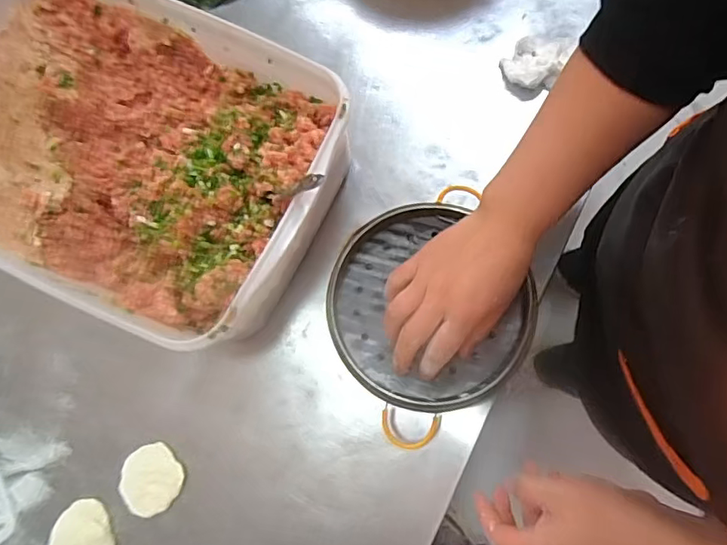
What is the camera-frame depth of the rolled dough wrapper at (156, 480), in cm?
46.3
